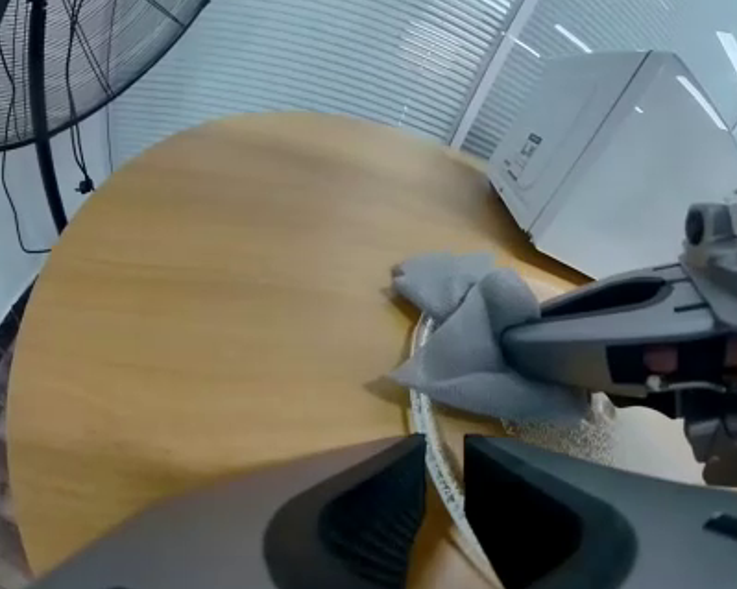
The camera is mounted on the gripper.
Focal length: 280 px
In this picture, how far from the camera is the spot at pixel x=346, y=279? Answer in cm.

Around 17.3 cm.

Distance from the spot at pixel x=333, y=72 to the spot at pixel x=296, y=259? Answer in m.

Around 0.715 m.

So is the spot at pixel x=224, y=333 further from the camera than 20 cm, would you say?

Nope.

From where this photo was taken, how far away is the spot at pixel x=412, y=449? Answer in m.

Around 0.090 m.

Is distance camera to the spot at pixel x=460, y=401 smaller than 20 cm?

Yep.

